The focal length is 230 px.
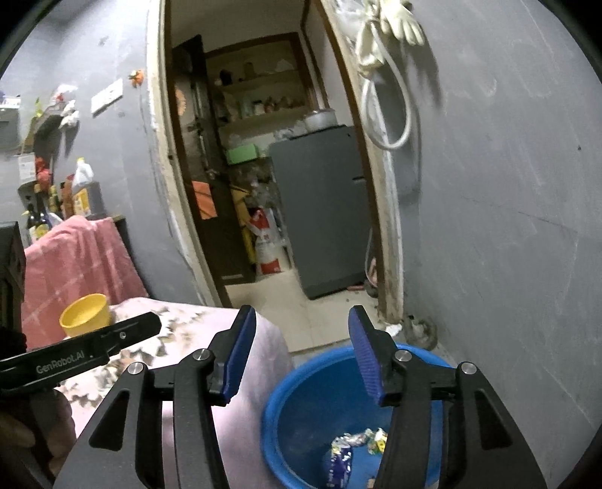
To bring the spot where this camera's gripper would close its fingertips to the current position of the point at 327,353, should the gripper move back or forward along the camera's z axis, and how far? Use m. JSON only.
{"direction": "forward", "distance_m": 0.215}

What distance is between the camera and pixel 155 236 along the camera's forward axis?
2.296 feet

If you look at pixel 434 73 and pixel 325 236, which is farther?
pixel 325 236

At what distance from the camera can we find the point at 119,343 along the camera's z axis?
0.367 feet

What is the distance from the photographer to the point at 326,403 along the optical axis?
34.3 cm

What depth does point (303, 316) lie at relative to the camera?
1.142 metres

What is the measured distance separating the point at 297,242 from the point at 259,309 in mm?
466

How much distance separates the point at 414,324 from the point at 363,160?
66.5 centimetres

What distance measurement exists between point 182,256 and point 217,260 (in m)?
0.866

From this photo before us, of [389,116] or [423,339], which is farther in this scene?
[423,339]

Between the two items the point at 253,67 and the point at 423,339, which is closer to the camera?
the point at 423,339

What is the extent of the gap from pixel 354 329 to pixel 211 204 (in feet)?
4.946

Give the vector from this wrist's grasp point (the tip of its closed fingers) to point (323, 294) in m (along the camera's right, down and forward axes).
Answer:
(0.139, 0.204, 1.135)

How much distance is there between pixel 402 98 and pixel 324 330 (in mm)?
986

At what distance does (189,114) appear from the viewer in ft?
4.133

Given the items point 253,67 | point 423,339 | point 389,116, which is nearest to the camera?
point 389,116

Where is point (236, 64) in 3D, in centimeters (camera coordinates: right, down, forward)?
(-54.6, -165.5, 150.4)

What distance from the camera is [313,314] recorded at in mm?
1137

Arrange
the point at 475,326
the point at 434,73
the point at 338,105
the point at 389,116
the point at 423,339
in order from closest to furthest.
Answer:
the point at 434,73 < the point at 475,326 < the point at 389,116 < the point at 423,339 < the point at 338,105

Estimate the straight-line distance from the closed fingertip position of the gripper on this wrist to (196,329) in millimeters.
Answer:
273

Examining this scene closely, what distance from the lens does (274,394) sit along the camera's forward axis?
28.0 centimetres

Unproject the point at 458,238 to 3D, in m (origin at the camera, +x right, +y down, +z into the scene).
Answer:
(0.459, -0.035, 0.548)

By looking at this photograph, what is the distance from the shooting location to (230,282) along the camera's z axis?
1.647 meters

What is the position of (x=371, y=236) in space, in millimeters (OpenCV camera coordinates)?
(367, -75, 1131)

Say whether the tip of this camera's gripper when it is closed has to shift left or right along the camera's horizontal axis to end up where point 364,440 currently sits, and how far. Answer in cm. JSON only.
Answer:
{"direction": "right", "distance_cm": 13.7}

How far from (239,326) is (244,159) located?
178.5 cm

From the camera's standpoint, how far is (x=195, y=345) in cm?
29.3
